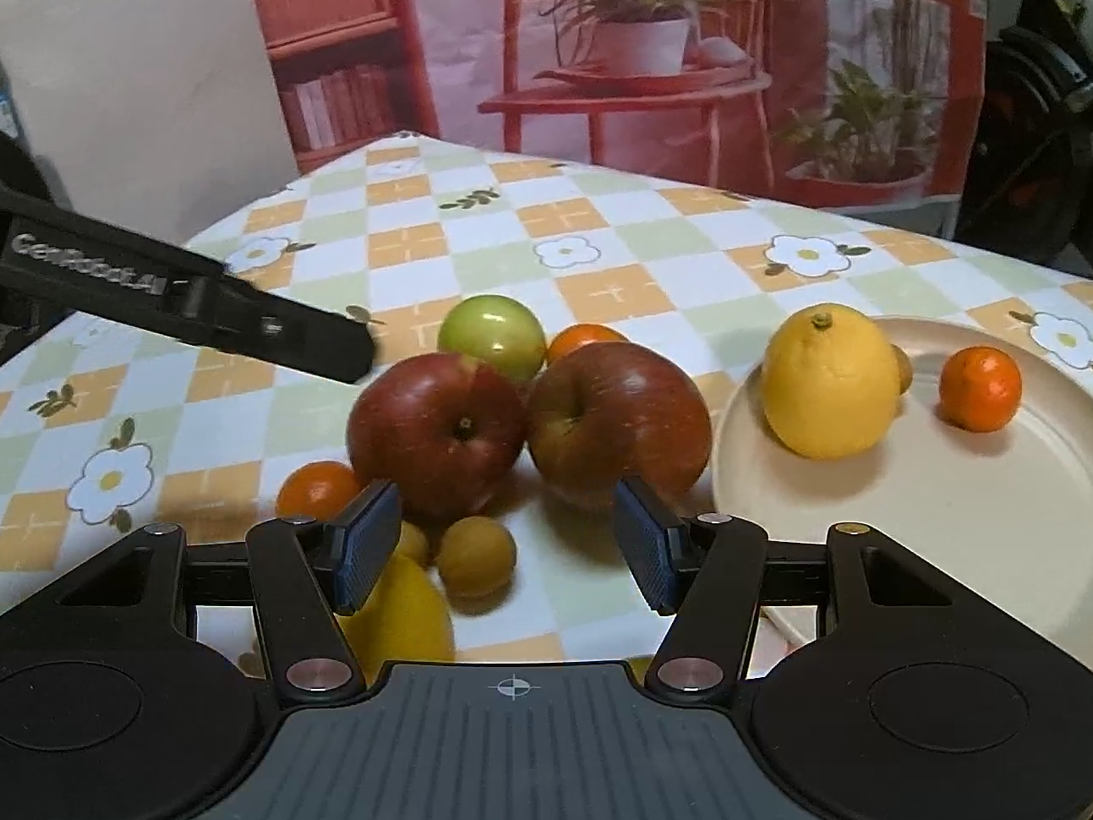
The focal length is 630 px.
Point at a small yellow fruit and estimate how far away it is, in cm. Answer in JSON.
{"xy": [475, 553], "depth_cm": 19.9}
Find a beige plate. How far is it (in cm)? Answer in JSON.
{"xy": [1000, 553], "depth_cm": 17.1}
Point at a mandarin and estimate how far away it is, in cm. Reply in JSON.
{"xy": [978, 389], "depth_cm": 20.4}
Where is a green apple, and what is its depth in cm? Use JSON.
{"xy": [494, 332], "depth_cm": 27.0}
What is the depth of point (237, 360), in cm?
34.4
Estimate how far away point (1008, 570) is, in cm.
16.5
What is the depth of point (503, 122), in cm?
87.5
